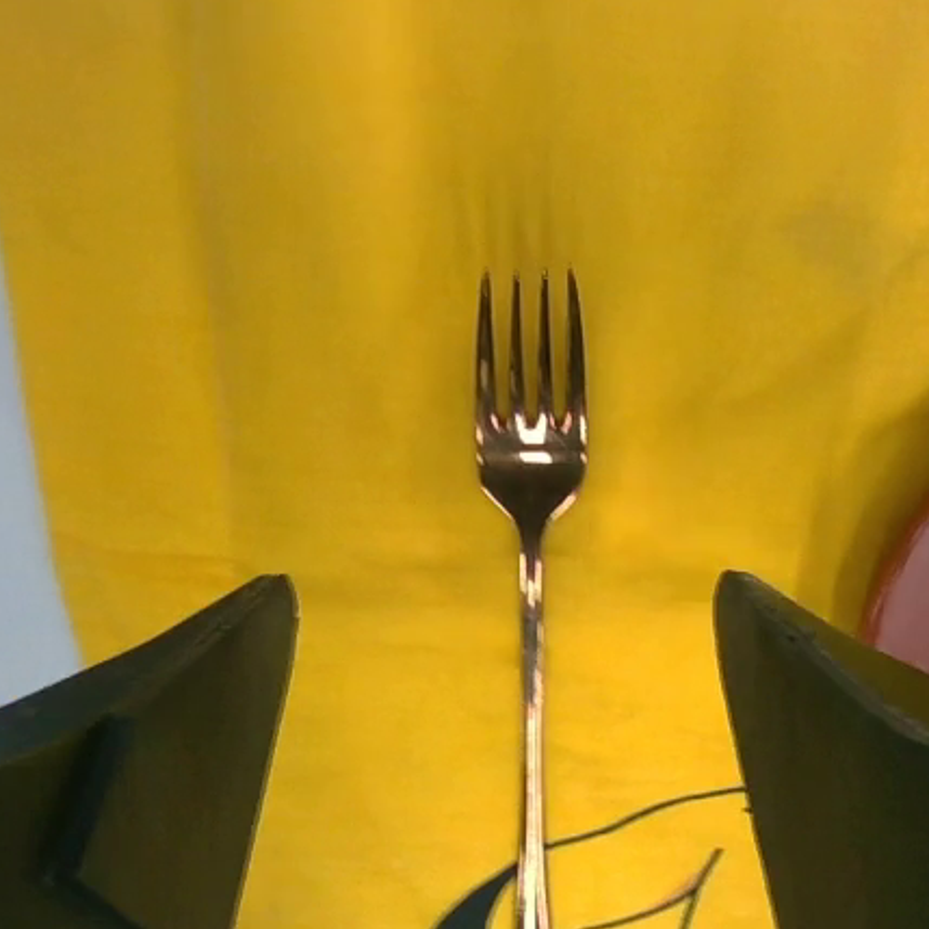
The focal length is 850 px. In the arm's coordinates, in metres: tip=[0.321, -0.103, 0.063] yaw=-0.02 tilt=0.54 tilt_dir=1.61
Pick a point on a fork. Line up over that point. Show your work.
Fork: at (531, 453)
Going straight down, the gripper lands at: (510, 516)
Offset right in the picture ≈ 0.005 m
Offset up in the picture ≈ 0.015 m
Picture right, in the arm's axes = (cos(yaw), sin(yaw)) = (cos(-0.02), sin(-0.02)) = (1.000, -0.020)
Picture up, in the arm's axes = (-sin(yaw), cos(yaw)) = (0.020, 1.000)
Move = offset right · picture right + offset up · picture up = 0.005 · (1.000, -0.020) + 0.015 · (0.020, 1.000) = (0.005, 0.015) m
New position = tip + move = (0.321, -0.103) + (0.005, 0.015) = (0.326, -0.088) m
Distance to move = √(0.005² + 0.015²) = 0.016 m
Lined up already (within 0.02 m)? 0.016 < 0.02, so yes
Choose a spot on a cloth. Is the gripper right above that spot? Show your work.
Cloth: at (854, 204)
Going straight down, the gripper lands at: (510, 516)
Offset right in the picture ≈ 0.066 m
Offset up in the picture ≈ 0.065 m
Picture right, in the arm's axes = (cos(yaw), sin(yaw)) = (cos(-0.02), sin(-0.02)) = (1.000, -0.020)
Picture up, in the arm's axes = (-sin(yaw), cos(yaw)) = (0.020, 1.000)
Move = offset right · picture right + offset up · picture up = 0.066 · (1.000, -0.020) + 0.065 · (0.020, 1.000) = (0.067, 0.064) m
New position = tip + move = (0.321, -0.103) + (0.067, 0.064) = (0.388, -0.039) m
Distance to move = √(0.067² + 0.064²) = 0.093 m
Lined up (within 0.02 m)? 0.093 ≥ 0.02, so no
